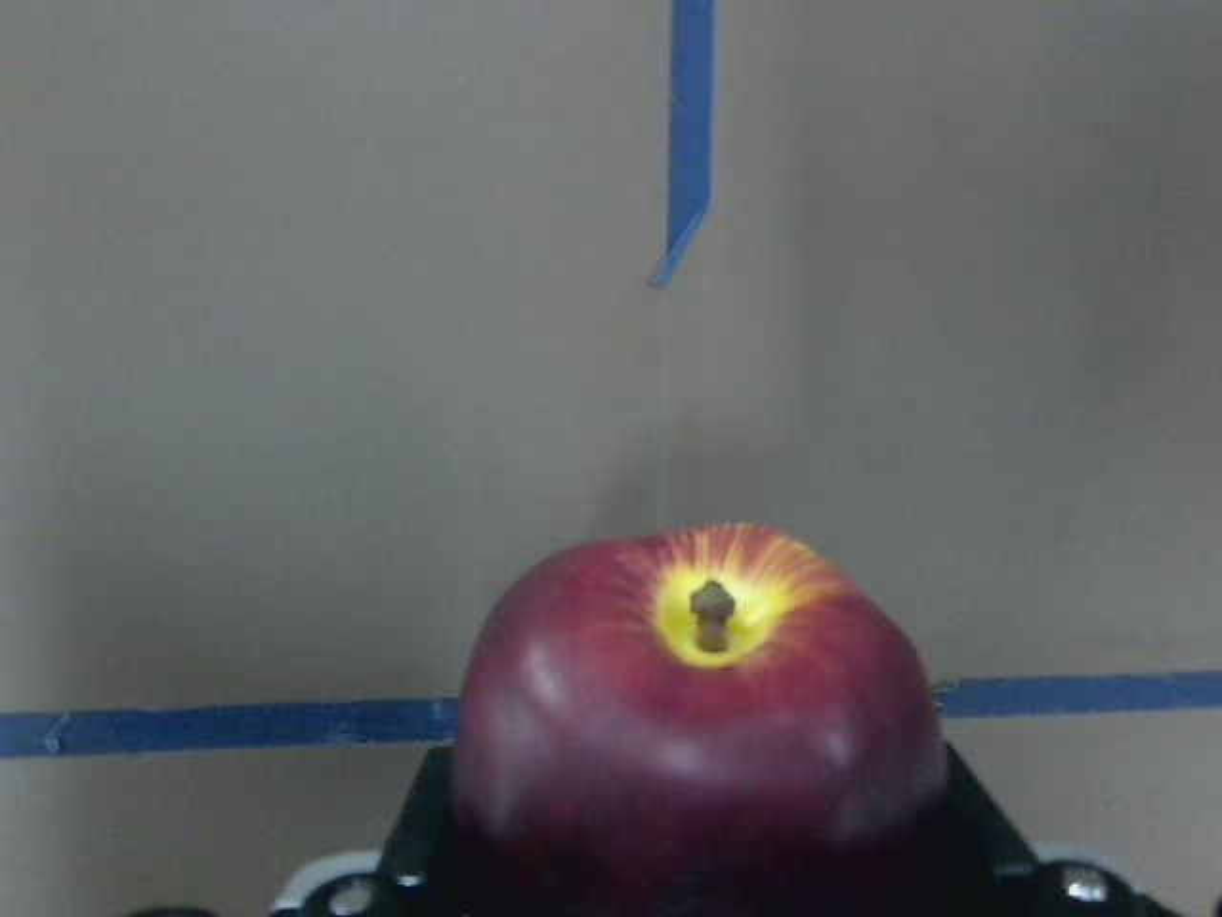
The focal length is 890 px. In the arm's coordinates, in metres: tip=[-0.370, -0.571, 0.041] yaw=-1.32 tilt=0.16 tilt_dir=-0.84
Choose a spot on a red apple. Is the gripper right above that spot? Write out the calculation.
Red apple: pixel (736, 755)
Spot straight below the gripper: (684, 779)
Error right in the image: about 0.006 m
Error up in the image: about 0.009 m
Image right, in the arm's axes = (cos(yaw), sin(yaw)) = (cos(-1.32), sin(-1.32)) = (0.248, -0.969)
Image up, in the arm's axes = (-sin(yaw), cos(yaw)) = (0.969, 0.248)
Move = error right * image right + error up * image up = 0.006 * (0.248, -0.969) + 0.009 * (0.969, 0.248) = (0.010, -0.004) m
Goal = tip + move = (-0.370, -0.571) + (0.010, -0.004) = (-0.360, -0.575) m
Length of the move = sqrt(0.010^2 + (-0.004)^2) = 0.011 m
Lined up (within 0.02 m)? 0.011 < 0.02, so yes
